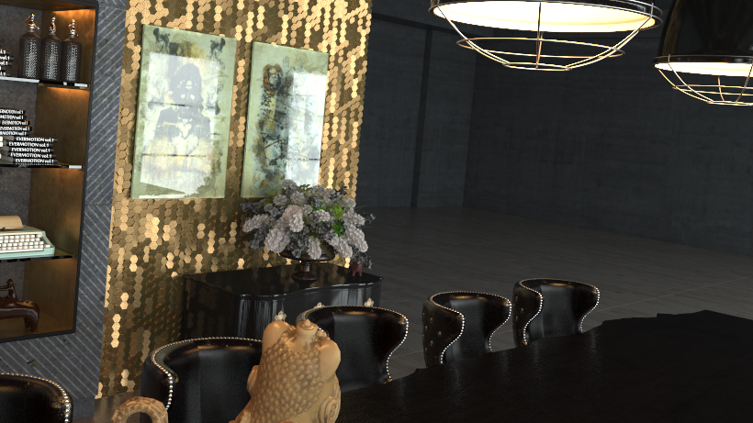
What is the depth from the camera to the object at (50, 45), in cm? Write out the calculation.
Edge pixels: (53, 16), (49, 82)
Physical size across the line of sight ≈ 35.6 cm
Size in pixels = √((53 - 49)² + (82 - 16)²) = 66 px
Focal length ≈ 810 px
Depth = focal length × physical size / size in pixels = 810 × 35.6 / 66 = 436.9 cm
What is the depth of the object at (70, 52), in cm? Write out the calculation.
Edge pixels: (73, 20), (70, 85)
Physical size across the line of sight ≈ 35.3 cm
Size in pixels = √((73 - 70)² + (85 - 20)²) = 65 px
Depth = focal length × physical size / size in pixels = 810 × 35.3 / 65 = 439.9 cm
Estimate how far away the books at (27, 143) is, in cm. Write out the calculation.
Edge pixels: (5, 145), (55, 142)
Physical size across the line of sight ≈ 26.9 cm
Size in pixels = √((55 - 5)² + (145 - 142)²) = 50 px
Depth = focal length × physical size / size in pixels = 810 × 26.9 / 50 = 435.8 cm
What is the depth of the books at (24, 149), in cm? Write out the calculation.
Edge pixels: (1, 149), (54, 149)
Physical size across the line of sight ≈ 28.8 cm
Size in pixels = 54 - 1 = 53 px
Depth = focal length × physical size / size in pixels = 810 × 28.8 / 53 = 440.2 cm
